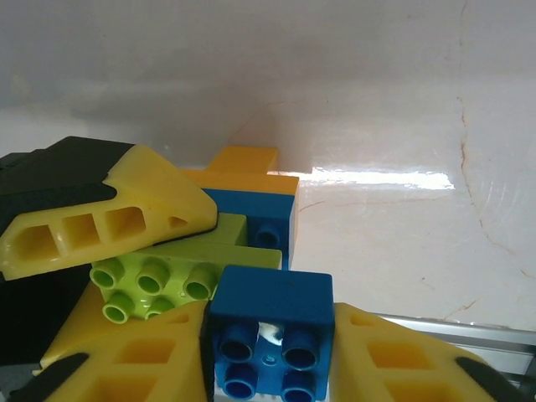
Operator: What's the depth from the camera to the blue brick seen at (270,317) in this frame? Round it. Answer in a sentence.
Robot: The distance between the lens and the blue brick seen at (270,317) is 3 inches.
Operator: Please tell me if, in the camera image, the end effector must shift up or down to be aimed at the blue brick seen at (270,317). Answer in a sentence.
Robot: Going by the hand-eye camera, the hand must shift toward the blue brick seen at (270,317) up.
